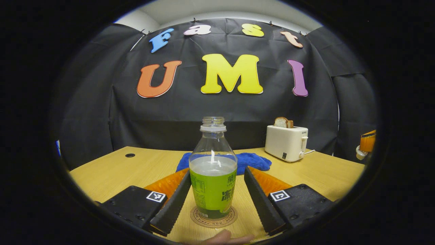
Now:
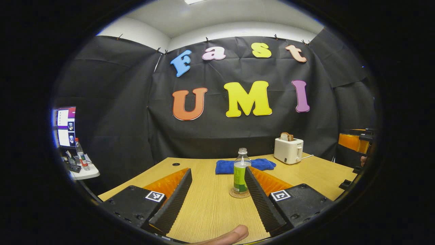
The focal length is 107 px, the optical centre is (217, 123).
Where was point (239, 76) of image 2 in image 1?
[223, 49]
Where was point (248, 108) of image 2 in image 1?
[231, 83]
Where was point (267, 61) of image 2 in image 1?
[258, 39]
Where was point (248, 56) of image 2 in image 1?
[237, 33]
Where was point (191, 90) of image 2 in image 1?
[163, 63]
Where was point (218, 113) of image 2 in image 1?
[191, 89]
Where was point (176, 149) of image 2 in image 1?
[137, 135]
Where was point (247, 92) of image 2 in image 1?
[231, 65]
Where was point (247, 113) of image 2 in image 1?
[230, 90]
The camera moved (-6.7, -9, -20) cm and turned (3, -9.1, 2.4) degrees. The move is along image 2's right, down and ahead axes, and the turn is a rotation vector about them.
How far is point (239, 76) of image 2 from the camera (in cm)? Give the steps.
Same point in image 1: (223, 49)
Lens distortion: too large to triangulate
Depth ≈ 70.5 cm
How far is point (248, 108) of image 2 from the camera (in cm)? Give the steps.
Same point in image 1: (231, 83)
Lens distortion: too large to triangulate
Depth ≈ 69.0 cm
